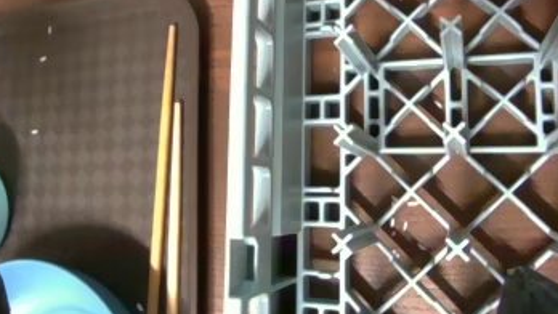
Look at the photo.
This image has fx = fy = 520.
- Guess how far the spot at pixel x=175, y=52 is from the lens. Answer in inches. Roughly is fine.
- 16 in.
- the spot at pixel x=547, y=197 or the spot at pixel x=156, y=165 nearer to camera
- The spot at pixel x=547, y=197.
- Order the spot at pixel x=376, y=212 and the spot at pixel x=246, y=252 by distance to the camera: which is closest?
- The spot at pixel x=246, y=252.
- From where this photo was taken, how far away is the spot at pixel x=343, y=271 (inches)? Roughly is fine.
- 13 in.
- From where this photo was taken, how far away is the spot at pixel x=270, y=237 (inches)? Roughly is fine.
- 12 in.
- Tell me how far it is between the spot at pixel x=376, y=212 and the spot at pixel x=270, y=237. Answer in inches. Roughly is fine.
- 3 in.
